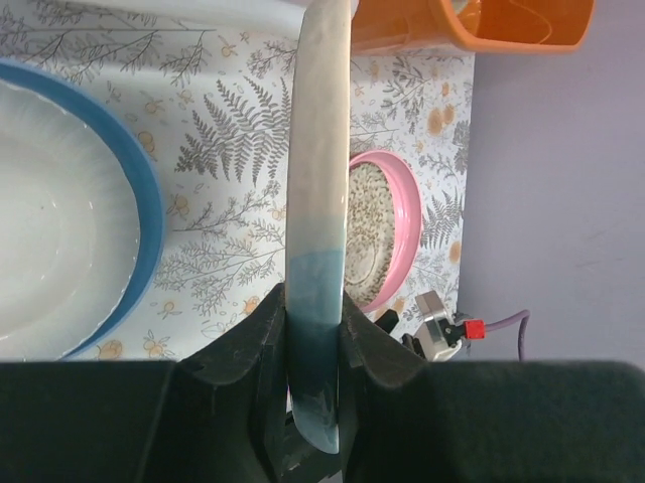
1. the spot at pixel x=206, y=306 vs the spot at pixel x=614, y=171, which is further away
I'd go with the spot at pixel x=614, y=171.
2. the spot at pixel x=443, y=64 vs the spot at pixel x=504, y=161, which is further away
I'd go with the spot at pixel x=504, y=161.
3. the spot at pixel x=329, y=461 vs the spot at pixel x=393, y=361, which is further away
I'd go with the spot at pixel x=329, y=461.
4. how far the spot at pixel x=614, y=171 from the spot at pixel x=504, y=161
No need to be exact.
approx 16 centimetres
